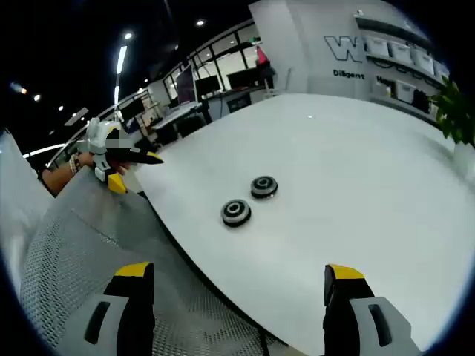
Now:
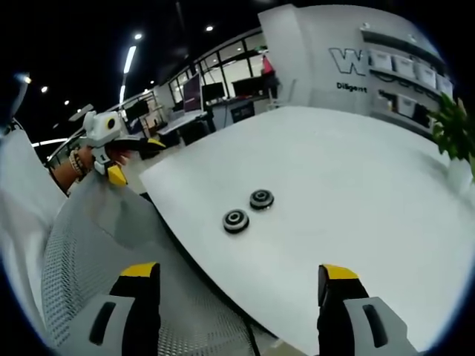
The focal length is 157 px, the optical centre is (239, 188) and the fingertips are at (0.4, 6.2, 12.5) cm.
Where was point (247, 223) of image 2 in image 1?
[249, 214]
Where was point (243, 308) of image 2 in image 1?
[243, 310]
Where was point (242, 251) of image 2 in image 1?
[243, 246]
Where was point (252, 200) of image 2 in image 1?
[254, 188]
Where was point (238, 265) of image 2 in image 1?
[239, 261]
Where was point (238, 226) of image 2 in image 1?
[239, 218]
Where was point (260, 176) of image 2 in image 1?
[261, 164]
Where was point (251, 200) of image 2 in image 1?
[252, 188]
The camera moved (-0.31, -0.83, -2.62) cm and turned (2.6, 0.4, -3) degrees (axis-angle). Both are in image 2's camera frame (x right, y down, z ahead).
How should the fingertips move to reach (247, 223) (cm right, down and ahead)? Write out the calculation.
In image 1: (249, 214)
Lens distortion: small
Without the rotation = (249, 214) rotated by (-2.6, -0.4, 3) degrees = (246, 222)
Disparity in x = 246 - 247 = -1 px, too small to triangulate
Depth by eye ≈ 25.0 cm
Right of the camera = (x - centre x) · depth / focal length = (247 - 239) · 25.0 / 157 = 1.3 cm
Down from the camera = (y - centre y) · depth / focal length = (223 - 188) · 25.0 / 157 = 5.6 cm
From the fingertips = (right, down, depth) - fingertips = (1.3, 5.6, 25.0) - (0.4, 6.2, 12.5) = (0.9, -0.6, 12.5) cm
Is that point where the fingertips would close? no
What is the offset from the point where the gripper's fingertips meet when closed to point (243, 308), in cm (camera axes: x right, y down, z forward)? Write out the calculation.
In image 1: (243, 310)
Lens distortion: large, but it has little effect on this depth
Without the rotation = (243, 310) rotated by (-2.6, -0.4, 3) degrees = (235, 322)
Disparity in y = 322 - 308 = 14 px
Pixels from centre = 322 - 188 = 134 px
Depth = (focal length · move down - pixels from centre · move ahead) / disparity = (157 · (-0.83) - 134 · (-2.62)) / 14 = (-130.31 - (-351.08)) / 14 = 220.77 / 14 = 15.8 cm
Right of the camera ≈ 0.5 cm
Down from the camera ≈ 15.6 cm
From the fingertips = (right, down, depth) - fingertips = (0.5, 15.6, 15.8) - (0.4, 6.2, 12.5) = (0.1, 9.4, 3.3) cm
Is that point where the fingertips would close? no
